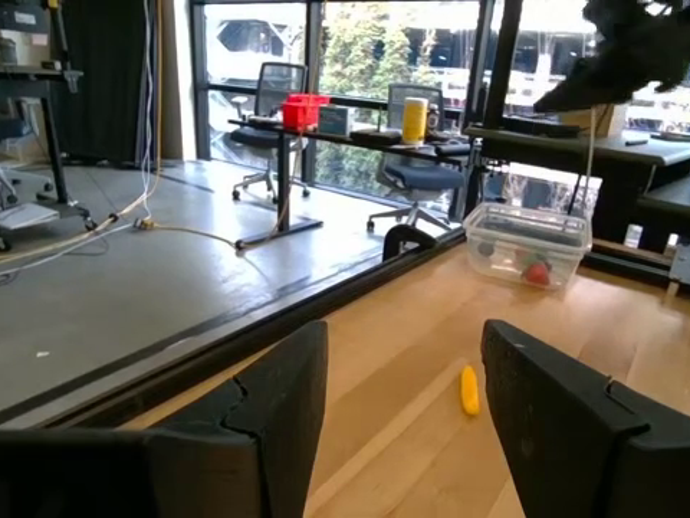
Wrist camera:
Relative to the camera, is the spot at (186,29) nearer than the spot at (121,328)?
No.
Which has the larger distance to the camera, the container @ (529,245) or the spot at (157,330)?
The spot at (157,330).
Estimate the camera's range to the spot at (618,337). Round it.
Around 0.5 metres.
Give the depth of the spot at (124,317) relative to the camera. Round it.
Around 2.1 metres.
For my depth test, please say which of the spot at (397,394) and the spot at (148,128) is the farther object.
The spot at (148,128).
